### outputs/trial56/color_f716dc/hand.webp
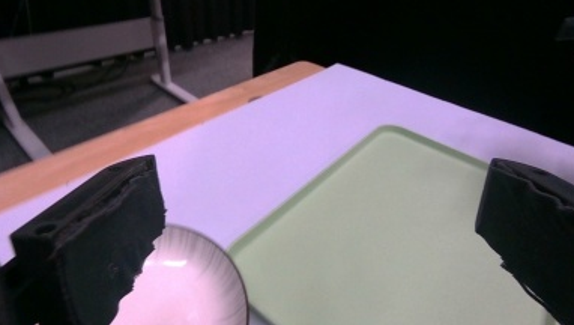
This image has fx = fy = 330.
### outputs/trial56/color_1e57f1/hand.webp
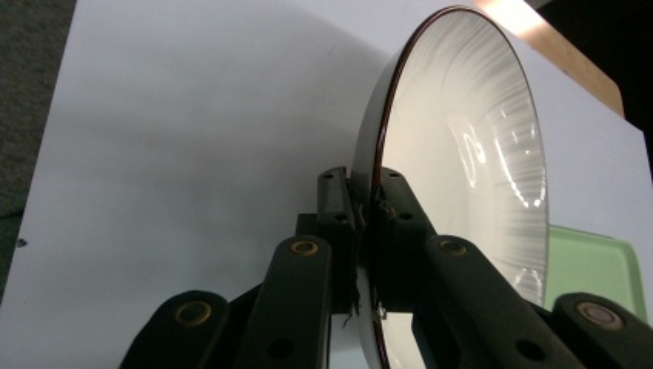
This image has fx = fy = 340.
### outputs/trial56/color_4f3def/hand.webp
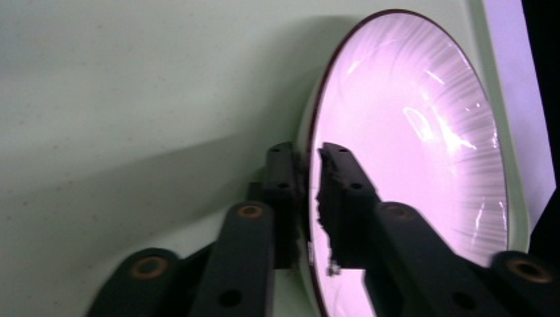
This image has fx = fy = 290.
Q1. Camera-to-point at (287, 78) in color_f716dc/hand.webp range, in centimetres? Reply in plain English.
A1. Maybe 71.8 cm.

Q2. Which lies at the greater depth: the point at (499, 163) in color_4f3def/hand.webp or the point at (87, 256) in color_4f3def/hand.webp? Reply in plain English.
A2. The point at (499, 163) in color_4f3def/hand.webp lies farther out.

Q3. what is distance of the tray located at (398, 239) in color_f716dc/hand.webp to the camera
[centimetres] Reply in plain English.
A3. Depth: 35.5 cm.

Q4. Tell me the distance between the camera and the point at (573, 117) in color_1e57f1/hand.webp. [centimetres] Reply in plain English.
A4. 42.3 cm from the camera.

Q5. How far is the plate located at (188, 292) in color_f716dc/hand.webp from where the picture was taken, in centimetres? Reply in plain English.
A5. It's about 28.7 cm away.

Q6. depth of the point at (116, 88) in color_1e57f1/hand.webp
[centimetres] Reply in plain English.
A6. That's 13.9 cm.

